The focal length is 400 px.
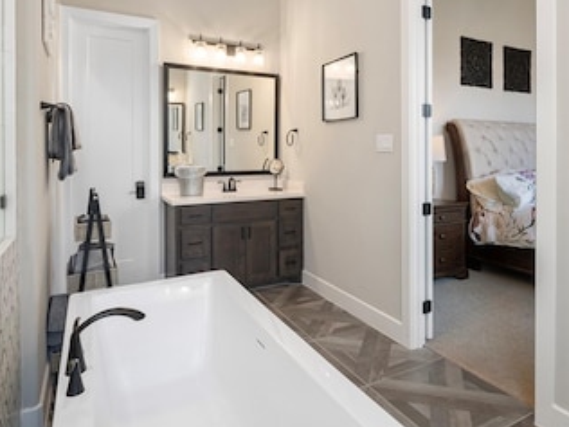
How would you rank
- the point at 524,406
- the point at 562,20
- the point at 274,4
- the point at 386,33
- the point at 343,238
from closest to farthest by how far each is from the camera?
the point at 562,20 → the point at 524,406 → the point at 386,33 → the point at 343,238 → the point at 274,4

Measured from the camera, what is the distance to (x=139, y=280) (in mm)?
3539

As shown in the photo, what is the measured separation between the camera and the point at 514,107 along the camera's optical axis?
4.20 m

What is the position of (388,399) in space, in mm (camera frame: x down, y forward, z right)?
(859, 2068, 512)

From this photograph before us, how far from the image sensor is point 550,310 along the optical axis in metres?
1.71

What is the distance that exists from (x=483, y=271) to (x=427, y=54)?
2424 mm

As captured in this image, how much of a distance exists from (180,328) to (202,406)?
342 millimetres

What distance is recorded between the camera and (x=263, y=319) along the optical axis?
1616mm

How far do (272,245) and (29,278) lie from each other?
6.32 feet

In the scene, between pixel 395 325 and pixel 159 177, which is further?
pixel 159 177

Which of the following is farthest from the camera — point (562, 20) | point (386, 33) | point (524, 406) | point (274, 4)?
point (274, 4)

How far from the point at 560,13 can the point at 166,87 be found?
9.50ft

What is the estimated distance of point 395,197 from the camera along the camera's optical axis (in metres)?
2.50

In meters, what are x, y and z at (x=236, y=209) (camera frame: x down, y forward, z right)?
(-0.06, 3.33, -0.36)

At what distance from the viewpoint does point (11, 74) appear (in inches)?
61.8

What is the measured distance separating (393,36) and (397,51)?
11 cm

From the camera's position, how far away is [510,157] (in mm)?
3946

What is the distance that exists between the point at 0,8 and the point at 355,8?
6.85 feet

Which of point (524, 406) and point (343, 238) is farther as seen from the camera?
point (343, 238)

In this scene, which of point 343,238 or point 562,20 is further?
point 343,238

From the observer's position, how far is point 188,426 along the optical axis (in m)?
1.74

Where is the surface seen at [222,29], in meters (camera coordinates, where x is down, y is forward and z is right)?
(-1.71, 3.53, -0.56)

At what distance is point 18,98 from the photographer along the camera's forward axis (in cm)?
165
